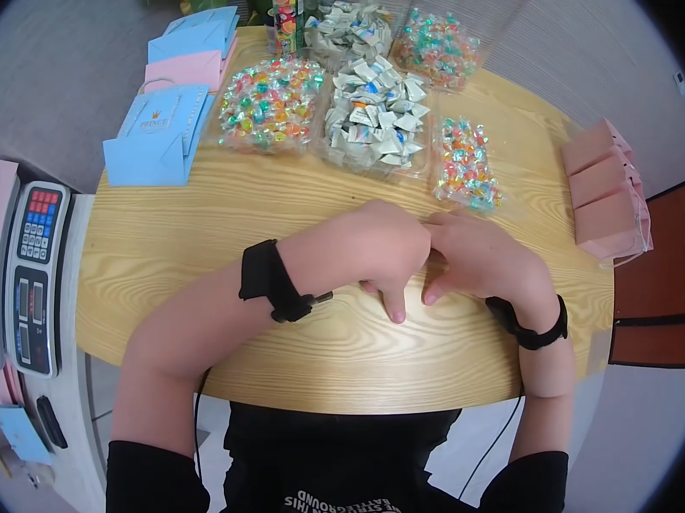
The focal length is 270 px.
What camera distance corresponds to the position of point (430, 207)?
31.1 cm

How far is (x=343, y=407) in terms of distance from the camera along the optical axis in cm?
25.5

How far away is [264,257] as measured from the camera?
0.182 meters

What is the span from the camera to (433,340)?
283 millimetres

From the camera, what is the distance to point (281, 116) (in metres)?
0.245

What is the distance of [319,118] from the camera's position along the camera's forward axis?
10.81 inches

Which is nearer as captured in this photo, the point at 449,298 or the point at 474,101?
the point at 449,298

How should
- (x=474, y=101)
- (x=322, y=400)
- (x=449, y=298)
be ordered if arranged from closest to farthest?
(x=322, y=400), (x=449, y=298), (x=474, y=101)

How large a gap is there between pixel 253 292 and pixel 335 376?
5.78 inches

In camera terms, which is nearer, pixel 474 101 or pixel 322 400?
pixel 322 400

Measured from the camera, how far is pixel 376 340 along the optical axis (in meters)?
0.274

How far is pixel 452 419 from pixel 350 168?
1.545 feet

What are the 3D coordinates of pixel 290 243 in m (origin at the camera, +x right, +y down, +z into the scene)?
(-0.037, -0.009, 0.189)

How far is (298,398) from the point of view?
250 mm

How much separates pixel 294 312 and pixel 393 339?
13.1cm

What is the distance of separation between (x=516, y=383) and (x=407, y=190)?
0.315 metres

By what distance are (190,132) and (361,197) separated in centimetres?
22.7

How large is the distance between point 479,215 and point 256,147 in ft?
0.955

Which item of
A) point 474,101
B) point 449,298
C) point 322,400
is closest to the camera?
point 322,400

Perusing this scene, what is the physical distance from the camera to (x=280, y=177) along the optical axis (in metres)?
0.291

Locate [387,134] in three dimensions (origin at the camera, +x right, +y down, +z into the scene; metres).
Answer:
(0.047, -0.123, 0.245)

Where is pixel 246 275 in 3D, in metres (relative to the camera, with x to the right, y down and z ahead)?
(-0.067, 0.013, 0.176)
